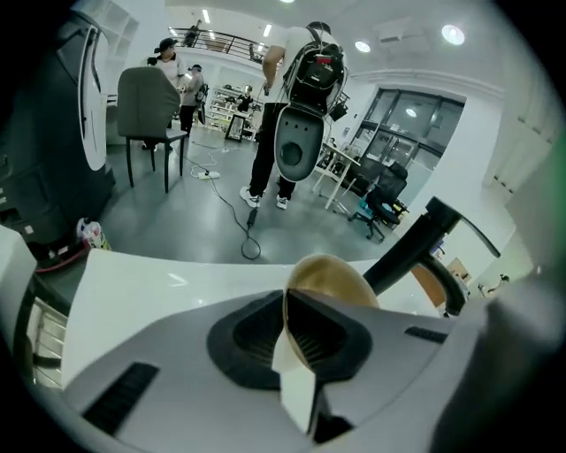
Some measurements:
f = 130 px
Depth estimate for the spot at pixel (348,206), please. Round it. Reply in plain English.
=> The spot at pixel (348,206) lies at roughly 2.2 meters from the camera.
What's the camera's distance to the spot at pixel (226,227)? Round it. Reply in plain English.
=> The spot at pixel (226,227) sits 0.8 meters from the camera.
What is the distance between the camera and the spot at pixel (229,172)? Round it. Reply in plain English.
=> The spot at pixel (229,172) is at a depth of 1.4 meters.
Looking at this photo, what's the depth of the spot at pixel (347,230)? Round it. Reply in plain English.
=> From where the picture was taken, the spot at pixel (347,230) is about 1.5 meters away.
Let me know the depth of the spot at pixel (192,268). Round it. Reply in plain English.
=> Relative to the camera, the spot at pixel (192,268) sits at a depth of 0.1 meters.
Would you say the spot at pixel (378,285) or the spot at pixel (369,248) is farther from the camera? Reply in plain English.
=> Of the spot at pixel (378,285) and the spot at pixel (369,248), the more remote from the camera is the spot at pixel (369,248).
